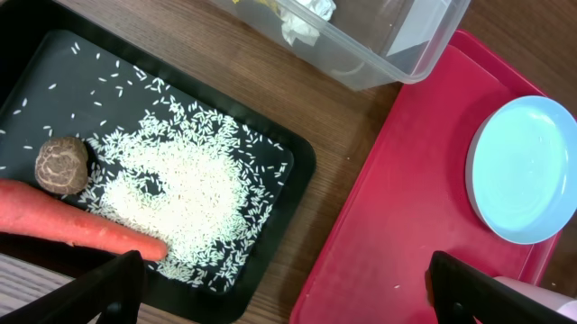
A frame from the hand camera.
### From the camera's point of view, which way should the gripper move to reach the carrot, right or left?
left

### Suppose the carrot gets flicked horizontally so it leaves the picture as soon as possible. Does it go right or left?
left

